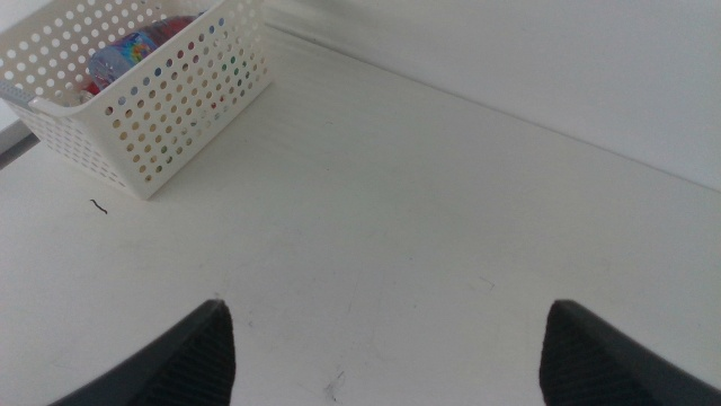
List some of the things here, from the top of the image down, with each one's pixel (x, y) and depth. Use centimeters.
- blue plastic bottle: [110, 62], 59.6 cm
- white plastic basket: [138, 133], 49.8 cm

